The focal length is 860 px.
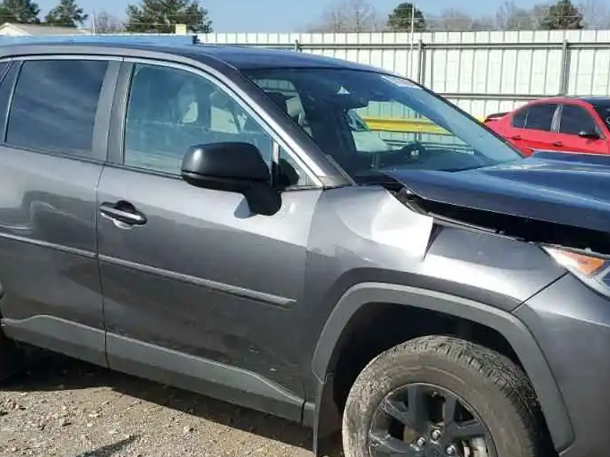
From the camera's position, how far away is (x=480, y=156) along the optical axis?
407 centimetres

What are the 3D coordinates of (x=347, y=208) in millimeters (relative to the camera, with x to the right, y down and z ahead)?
(161, -73, 3292)

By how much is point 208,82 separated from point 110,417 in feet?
6.05

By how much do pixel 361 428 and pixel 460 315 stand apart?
63 cm

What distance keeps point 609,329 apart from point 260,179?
1.46 metres

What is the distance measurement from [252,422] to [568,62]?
629 inches

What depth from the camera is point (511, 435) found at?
284cm

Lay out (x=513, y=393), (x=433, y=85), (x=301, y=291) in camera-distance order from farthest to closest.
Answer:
(x=433, y=85)
(x=301, y=291)
(x=513, y=393)

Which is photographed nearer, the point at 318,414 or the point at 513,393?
the point at 513,393

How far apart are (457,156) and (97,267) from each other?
68.3 inches

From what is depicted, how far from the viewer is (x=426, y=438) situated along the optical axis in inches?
121

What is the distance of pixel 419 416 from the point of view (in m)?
3.08

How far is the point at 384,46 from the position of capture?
20.6 m

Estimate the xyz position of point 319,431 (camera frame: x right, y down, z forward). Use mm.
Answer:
(57, 819, 3438)

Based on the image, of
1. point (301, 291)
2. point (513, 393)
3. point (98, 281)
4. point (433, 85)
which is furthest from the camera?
point (433, 85)

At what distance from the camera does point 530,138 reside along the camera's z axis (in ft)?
41.4

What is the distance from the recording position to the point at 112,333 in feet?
13.4

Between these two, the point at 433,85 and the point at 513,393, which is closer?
the point at 513,393

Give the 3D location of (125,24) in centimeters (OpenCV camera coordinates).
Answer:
(-1244, -1419, 6283)

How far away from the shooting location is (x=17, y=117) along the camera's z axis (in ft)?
15.0

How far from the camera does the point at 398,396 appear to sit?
3148 mm

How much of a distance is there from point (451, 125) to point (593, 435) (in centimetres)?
203

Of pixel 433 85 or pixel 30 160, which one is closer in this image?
pixel 30 160
